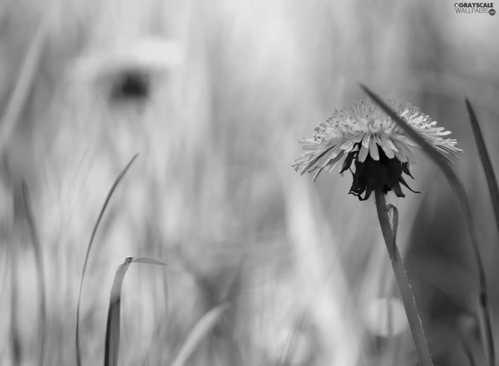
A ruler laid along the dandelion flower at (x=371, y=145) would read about 1.6 in.
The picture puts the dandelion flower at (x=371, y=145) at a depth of 5.3 in.
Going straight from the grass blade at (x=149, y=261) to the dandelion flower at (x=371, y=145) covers 2.4 in.
